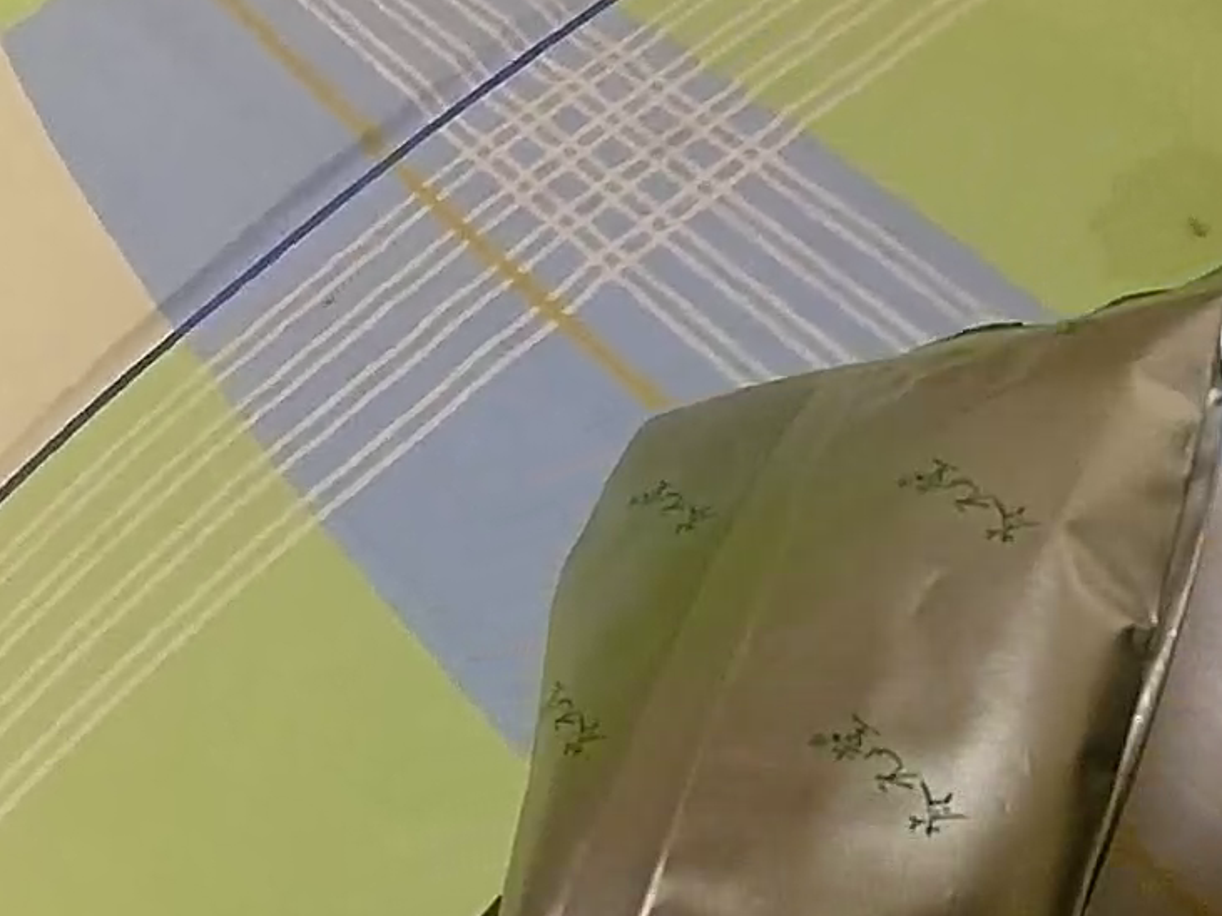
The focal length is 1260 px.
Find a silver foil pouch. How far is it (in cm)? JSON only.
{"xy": [868, 617], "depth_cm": 12.4}
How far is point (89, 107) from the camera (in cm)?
31.3
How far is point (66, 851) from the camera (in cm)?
23.8
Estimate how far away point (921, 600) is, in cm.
12.3
